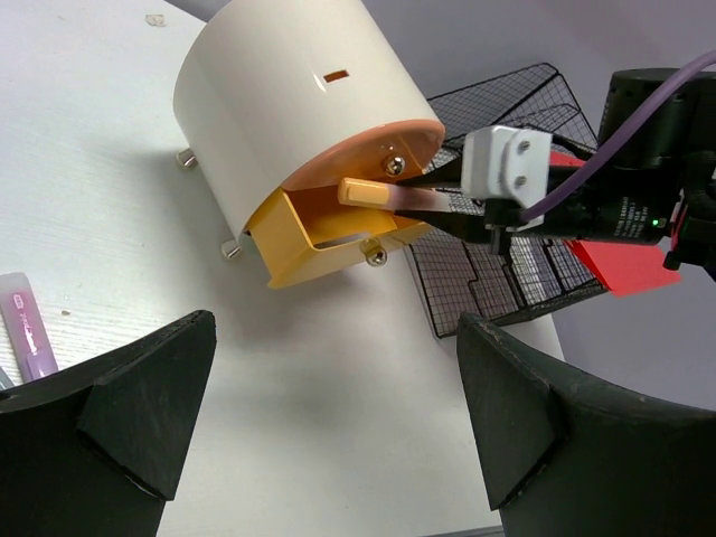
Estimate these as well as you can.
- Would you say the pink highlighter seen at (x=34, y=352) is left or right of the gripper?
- left
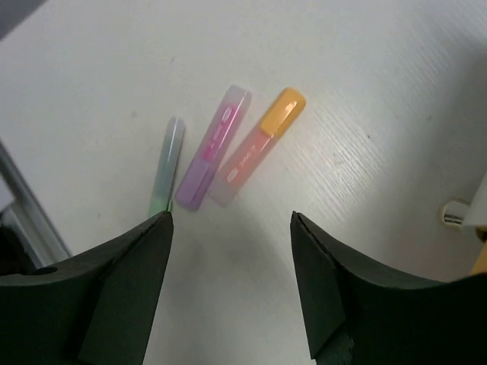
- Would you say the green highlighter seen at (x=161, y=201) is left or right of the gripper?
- left
